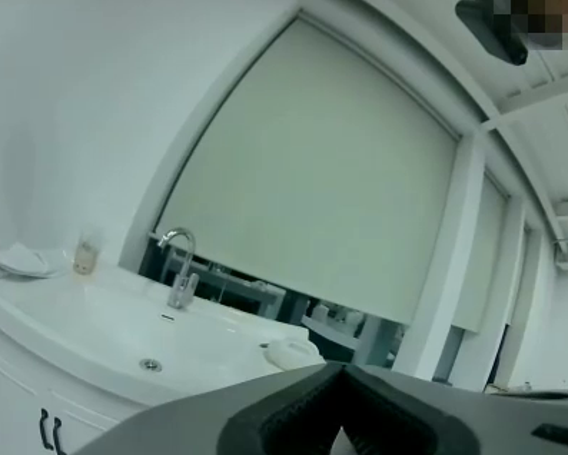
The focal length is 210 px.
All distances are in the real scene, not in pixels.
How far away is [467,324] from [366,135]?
1.75 m

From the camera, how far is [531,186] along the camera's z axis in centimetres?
140.7

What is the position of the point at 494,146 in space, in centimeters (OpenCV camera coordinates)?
(174.4, -79.9, 129.1)

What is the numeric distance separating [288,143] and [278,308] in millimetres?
979

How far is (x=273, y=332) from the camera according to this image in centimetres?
76.2

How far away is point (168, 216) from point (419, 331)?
1.54m

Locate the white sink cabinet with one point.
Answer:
[2, 375]

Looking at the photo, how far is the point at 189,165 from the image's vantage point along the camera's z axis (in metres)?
1.00

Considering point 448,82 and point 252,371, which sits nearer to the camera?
point 252,371

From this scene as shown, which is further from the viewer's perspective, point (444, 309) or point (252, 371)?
point (444, 309)

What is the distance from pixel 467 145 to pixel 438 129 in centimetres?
28.7

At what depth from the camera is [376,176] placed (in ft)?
3.89

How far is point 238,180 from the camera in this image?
103.1 centimetres

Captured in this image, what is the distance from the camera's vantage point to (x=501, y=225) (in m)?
1.51

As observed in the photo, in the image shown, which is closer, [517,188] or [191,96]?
[191,96]

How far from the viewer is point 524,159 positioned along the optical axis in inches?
47.67

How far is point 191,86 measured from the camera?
0.85 m

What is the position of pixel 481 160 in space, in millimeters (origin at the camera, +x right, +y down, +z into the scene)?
(1525, -611, 1266)
